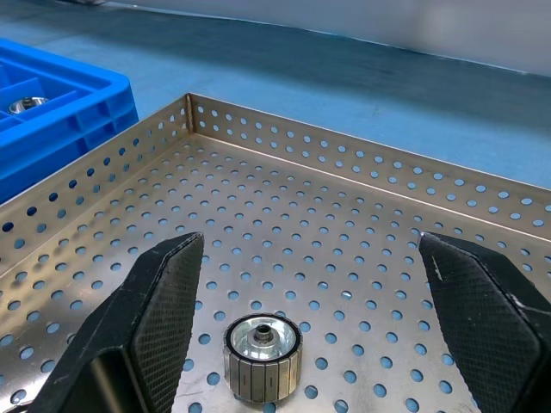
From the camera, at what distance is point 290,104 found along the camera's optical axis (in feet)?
1.198

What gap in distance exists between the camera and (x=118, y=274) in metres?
0.202

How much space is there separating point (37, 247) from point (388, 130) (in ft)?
1.013

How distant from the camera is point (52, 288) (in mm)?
193

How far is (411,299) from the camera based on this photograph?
0.197 metres

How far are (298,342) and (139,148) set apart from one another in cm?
20.0

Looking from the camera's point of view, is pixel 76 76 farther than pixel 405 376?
Yes

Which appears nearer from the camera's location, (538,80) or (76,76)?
(76,76)

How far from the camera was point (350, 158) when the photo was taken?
0.271m

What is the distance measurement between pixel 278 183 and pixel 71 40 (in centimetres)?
45.5

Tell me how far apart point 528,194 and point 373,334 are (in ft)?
0.508

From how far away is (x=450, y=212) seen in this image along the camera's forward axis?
0.255m

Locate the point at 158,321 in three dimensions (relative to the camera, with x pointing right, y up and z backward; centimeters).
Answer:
(-2.3, -2.2, -6.6)

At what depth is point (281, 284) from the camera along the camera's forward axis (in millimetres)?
201

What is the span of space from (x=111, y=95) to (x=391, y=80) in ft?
1.074

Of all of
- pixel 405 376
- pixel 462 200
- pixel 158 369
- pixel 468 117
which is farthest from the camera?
pixel 468 117

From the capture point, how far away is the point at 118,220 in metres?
0.236

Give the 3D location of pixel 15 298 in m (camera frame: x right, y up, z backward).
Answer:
(-0.146, -0.050, -0.187)

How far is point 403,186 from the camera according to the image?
26.3cm

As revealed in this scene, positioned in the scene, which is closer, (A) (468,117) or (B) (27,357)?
(B) (27,357)

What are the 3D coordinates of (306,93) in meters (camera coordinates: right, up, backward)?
(0.038, 0.133, -0.386)

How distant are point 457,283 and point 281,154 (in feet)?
0.742

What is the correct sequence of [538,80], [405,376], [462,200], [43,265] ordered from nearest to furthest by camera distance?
[405,376] < [43,265] < [462,200] < [538,80]
